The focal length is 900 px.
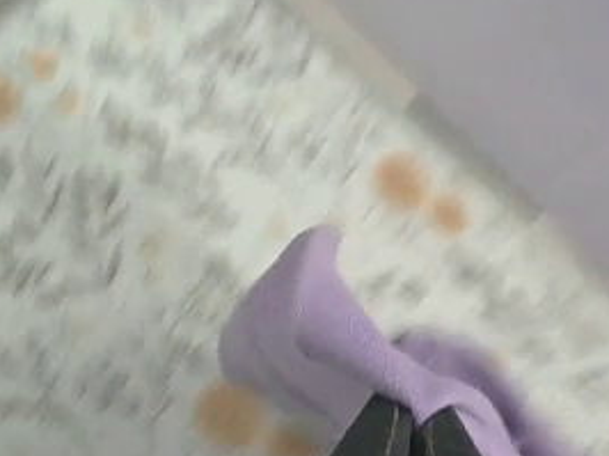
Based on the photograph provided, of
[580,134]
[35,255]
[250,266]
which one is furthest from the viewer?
[580,134]

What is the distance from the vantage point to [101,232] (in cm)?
53.1

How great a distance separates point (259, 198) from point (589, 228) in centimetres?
24.5

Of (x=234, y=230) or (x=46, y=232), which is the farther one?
(x=234, y=230)

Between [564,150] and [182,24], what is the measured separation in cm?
26.7

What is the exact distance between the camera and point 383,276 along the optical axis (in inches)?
23.00

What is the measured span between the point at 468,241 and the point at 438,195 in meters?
0.038

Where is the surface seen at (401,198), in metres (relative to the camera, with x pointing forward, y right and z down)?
(0.613, 0.067, -0.020)

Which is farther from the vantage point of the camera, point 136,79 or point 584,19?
point 136,79

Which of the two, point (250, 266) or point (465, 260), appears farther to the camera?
point (465, 260)

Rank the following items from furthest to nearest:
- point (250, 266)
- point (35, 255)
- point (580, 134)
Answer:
point (580, 134)
point (250, 266)
point (35, 255)

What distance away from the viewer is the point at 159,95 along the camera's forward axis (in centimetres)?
57.8

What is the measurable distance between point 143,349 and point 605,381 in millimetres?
323

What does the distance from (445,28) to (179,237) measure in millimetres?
223

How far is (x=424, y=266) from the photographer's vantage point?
1.961ft

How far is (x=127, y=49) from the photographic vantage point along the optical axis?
58.3 cm

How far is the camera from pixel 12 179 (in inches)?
20.70

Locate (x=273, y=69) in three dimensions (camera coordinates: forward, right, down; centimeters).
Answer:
(61.7, -1.9, -10.4)

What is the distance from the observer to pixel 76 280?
51.5cm

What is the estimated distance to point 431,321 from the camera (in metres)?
0.584

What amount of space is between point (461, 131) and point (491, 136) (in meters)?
0.024

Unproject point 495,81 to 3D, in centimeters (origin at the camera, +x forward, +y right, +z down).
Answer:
(60.5, 13.0, -9.9)

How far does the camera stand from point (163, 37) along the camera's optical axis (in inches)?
23.47
